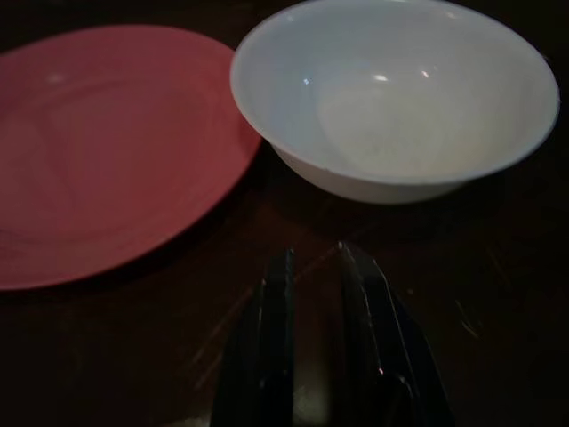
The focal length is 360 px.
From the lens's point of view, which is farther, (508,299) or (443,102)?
(443,102)

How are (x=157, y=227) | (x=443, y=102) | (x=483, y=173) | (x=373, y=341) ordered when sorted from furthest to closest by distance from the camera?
(x=443, y=102), (x=157, y=227), (x=483, y=173), (x=373, y=341)

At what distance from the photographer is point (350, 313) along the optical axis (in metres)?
0.087

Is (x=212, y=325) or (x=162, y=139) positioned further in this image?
(x=162, y=139)

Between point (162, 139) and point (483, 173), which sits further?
point (162, 139)

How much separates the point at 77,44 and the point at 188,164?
14.6cm

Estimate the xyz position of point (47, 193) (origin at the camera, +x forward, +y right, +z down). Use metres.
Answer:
(0.190, -0.126, -0.009)

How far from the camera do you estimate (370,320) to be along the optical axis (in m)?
0.074

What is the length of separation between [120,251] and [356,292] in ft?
0.373

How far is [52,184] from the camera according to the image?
7.62 inches

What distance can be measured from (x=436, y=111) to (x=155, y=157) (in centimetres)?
16.3

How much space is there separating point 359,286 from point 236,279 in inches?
3.43

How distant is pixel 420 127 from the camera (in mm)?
206

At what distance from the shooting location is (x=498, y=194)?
0.185 metres

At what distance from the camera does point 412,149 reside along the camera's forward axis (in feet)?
0.655

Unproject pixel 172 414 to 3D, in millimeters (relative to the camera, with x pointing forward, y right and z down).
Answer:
(129, -41, 74)

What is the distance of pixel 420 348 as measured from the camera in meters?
0.070

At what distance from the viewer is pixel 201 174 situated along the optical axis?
7.54 inches

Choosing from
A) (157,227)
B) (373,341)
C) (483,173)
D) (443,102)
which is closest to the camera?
(373,341)

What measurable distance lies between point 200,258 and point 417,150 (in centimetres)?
12.9

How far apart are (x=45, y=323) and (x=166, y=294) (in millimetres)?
50

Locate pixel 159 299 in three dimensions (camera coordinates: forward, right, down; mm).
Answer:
(155, -55, 38)

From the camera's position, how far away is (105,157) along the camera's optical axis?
0.206 m
